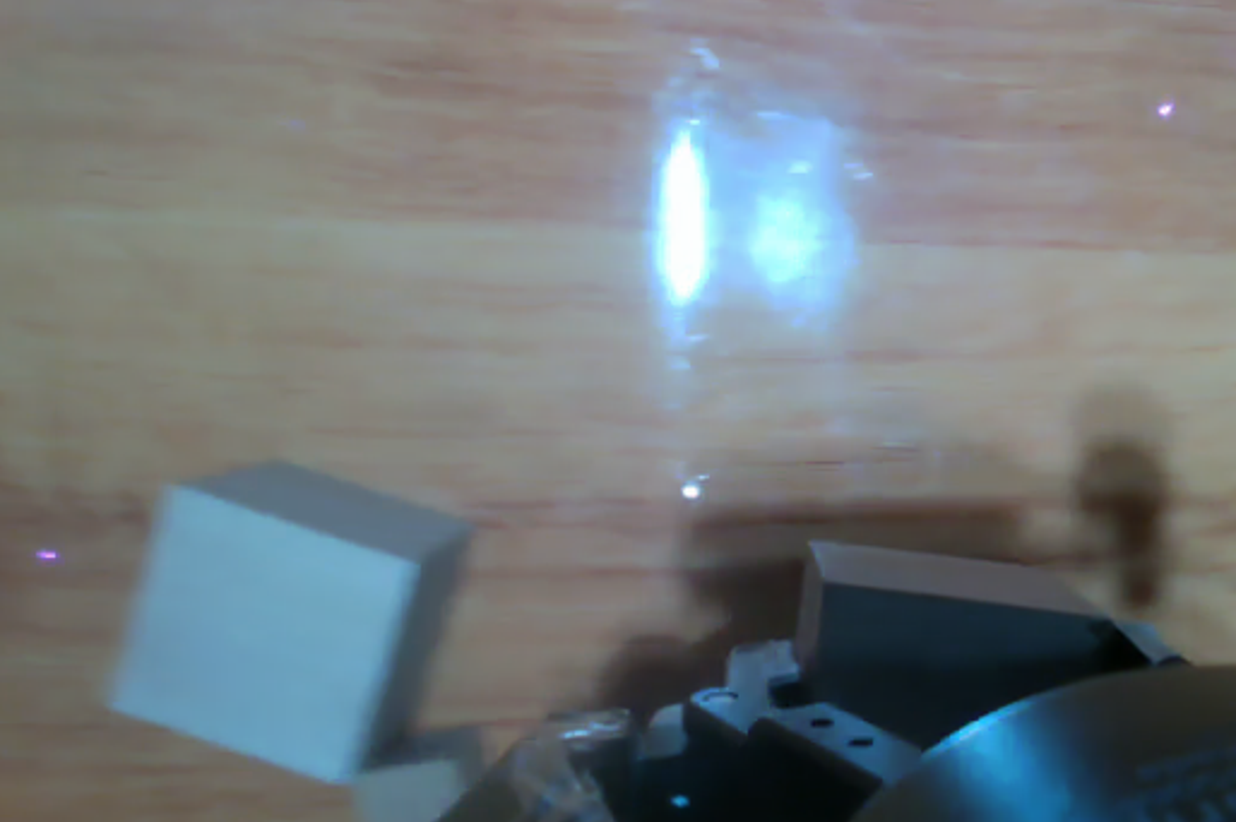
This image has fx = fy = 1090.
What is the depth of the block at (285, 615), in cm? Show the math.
Real size ≈ 7.6 cm
Edge pixels: (146, 571), (430, 662)
Apparent size = √((430 - 146)² + (662 - 571)²) = 298 px
Depth = focal length × real size / apparent size = 1090 × 7.6 / 298 = 27.8 cm
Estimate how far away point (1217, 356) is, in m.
0.321
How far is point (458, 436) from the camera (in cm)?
32.1
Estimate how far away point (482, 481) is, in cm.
32.1
